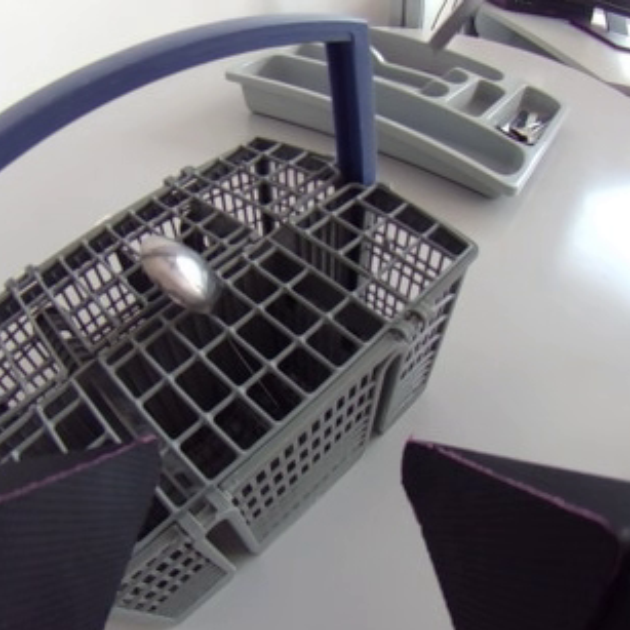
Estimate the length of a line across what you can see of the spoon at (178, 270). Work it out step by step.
True size ≈ 3.6 cm
Edge pixels: (144, 236), (214, 306)
Size in pixels = sqrt((214 - 144)^2 + (306 - 236)^2) = 99 px
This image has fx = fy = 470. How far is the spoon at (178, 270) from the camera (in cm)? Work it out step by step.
Depth = focal length * true size / size in pixels = 470 * 3.6 / 99 = 17.1 cm
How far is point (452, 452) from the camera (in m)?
0.09
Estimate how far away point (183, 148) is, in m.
0.49
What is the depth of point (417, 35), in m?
0.73
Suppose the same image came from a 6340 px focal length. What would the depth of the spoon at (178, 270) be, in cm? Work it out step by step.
Depth = focal length * true size / size in pixels = 6340 * 3.6 / 99 = 230.5 cm
